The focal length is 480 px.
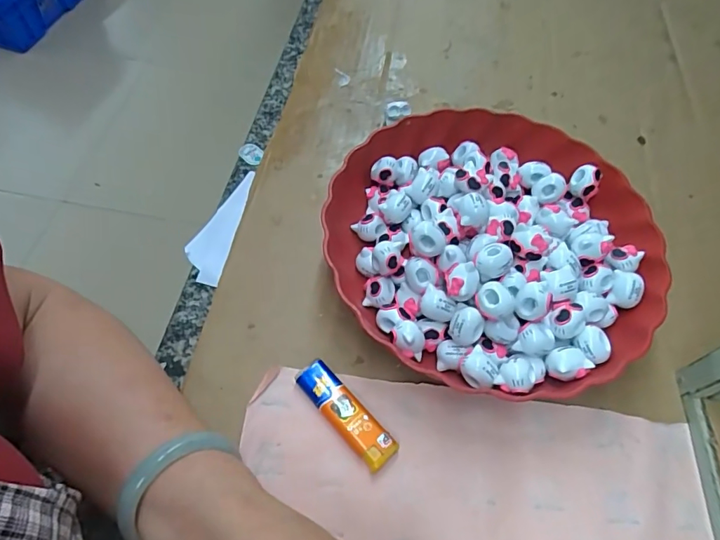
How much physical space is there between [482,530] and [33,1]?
210.4 centimetres

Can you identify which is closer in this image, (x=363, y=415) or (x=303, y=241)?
(x=363, y=415)

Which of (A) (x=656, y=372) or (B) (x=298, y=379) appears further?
(A) (x=656, y=372)

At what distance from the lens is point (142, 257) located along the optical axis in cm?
144.4

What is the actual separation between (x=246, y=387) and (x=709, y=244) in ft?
1.299

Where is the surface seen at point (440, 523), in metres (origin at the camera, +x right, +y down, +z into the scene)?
(0.048, 0.151, 0.288)

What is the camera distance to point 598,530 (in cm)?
29.4

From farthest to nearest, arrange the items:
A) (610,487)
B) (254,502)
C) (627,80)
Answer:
(627,80) → (610,487) → (254,502)

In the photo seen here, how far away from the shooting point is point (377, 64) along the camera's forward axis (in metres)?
0.521

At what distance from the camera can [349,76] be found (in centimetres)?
49.8

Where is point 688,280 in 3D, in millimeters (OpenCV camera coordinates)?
(262, 8, 385)

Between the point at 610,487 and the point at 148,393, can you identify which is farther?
the point at 610,487

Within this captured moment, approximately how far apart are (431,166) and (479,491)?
0.251m

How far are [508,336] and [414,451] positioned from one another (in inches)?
3.83

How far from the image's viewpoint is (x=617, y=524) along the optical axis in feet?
0.972

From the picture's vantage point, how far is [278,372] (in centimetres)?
33.3

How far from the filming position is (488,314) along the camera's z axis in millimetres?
312

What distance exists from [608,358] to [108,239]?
4.681 ft

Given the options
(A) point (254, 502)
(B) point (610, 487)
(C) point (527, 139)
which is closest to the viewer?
(A) point (254, 502)

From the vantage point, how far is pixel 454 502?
295 mm

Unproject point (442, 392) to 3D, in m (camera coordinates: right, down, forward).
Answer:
(0.056, 0.084, 0.330)

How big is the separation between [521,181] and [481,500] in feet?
0.796

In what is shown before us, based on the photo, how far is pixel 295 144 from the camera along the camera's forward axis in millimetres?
446
